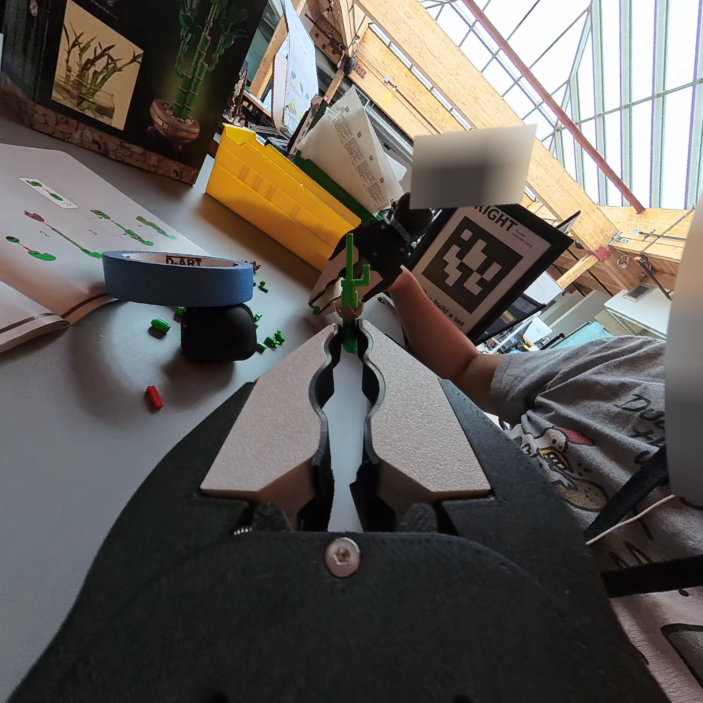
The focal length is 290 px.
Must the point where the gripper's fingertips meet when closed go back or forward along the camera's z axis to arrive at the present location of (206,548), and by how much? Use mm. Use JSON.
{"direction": "back", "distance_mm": 101}

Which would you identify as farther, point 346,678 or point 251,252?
point 251,252

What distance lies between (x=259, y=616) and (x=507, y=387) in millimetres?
443

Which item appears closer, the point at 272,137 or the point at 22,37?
the point at 22,37

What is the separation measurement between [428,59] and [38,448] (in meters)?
6.998

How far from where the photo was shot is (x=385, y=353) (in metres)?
0.109

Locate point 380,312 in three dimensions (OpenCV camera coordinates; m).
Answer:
(0.062, -0.084, 0.632)

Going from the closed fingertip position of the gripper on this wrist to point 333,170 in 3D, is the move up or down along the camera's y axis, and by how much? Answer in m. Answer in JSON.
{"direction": "up", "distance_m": 0.470}

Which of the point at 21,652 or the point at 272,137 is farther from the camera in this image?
the point at 272,137

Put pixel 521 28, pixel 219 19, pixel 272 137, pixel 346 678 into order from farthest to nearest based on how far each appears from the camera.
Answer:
pixel 521 28 > pixel 272 137 > pixel 219 19 > pixel 346 678

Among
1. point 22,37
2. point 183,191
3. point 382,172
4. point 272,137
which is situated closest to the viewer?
point 22,37

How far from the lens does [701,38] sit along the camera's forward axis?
3.761 meters

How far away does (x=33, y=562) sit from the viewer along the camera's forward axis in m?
0.106

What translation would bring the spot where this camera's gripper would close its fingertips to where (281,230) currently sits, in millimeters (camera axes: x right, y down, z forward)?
(-121, -197, 362)

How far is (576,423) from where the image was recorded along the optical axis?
297 millimetres

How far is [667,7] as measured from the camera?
12.739ft

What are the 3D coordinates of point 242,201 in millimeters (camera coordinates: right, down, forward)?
(-179, -247, 486)

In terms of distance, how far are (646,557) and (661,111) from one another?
738.9cm

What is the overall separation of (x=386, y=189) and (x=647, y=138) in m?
7.066

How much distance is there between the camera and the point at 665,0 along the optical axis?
386.3cm

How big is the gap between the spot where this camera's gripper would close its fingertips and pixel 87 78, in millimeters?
401

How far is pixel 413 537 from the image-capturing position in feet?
0.173

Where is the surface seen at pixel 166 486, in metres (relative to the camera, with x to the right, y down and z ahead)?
(-0.041, 0.030, 0.065)

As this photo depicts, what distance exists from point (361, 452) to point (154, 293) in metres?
0.198

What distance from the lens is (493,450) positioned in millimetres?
73

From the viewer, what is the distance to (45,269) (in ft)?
0.603

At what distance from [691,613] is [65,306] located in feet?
1.428
